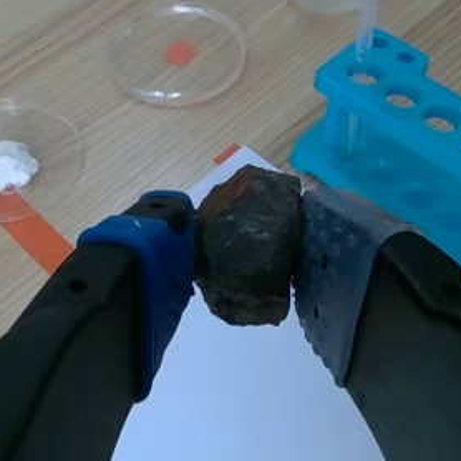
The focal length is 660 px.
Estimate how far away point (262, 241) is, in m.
0.136
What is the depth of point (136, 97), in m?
0.424
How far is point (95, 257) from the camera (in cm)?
11.0
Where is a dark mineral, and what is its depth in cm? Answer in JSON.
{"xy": [247, 249], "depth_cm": 13.6}
